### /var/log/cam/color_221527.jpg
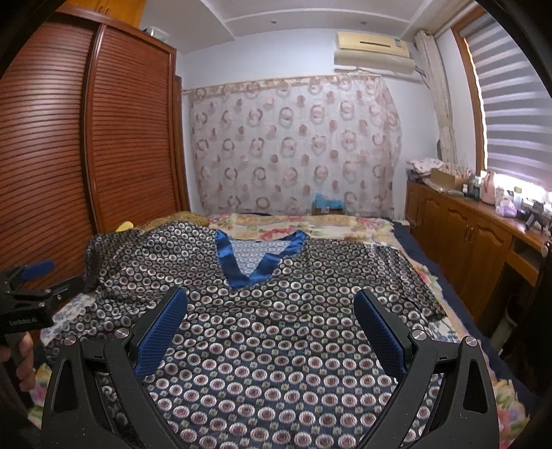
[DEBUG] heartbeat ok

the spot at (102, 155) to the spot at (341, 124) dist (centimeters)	199
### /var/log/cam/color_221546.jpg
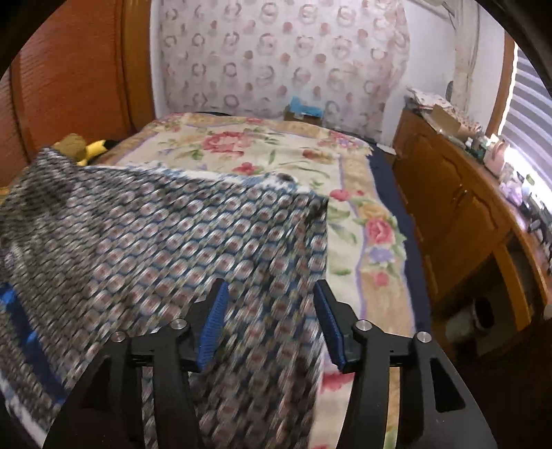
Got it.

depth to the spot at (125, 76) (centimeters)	77
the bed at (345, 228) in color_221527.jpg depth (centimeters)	132
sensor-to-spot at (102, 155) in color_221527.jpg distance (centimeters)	71
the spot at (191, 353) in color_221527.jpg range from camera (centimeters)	20
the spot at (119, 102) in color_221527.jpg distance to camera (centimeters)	73
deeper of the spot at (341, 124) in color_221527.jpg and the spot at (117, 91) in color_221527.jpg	spot at (341, 124) in color_221527.jpg
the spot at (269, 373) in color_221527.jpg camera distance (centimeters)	18
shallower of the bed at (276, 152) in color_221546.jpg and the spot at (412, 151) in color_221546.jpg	bed at (276, 152) in color_221546.jpg
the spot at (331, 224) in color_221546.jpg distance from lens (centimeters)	62
